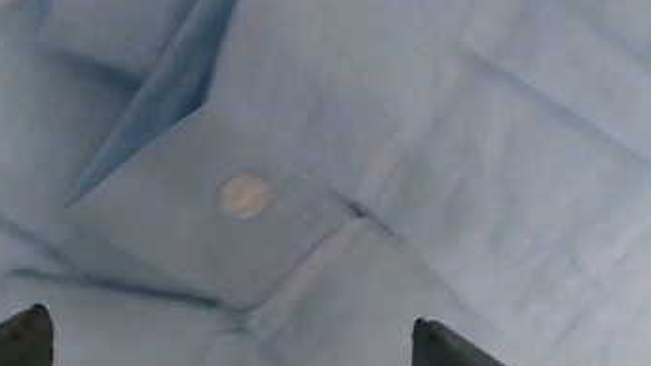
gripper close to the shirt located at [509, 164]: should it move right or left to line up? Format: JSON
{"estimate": "right"}
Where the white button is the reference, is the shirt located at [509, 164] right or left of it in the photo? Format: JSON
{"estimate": "right"}
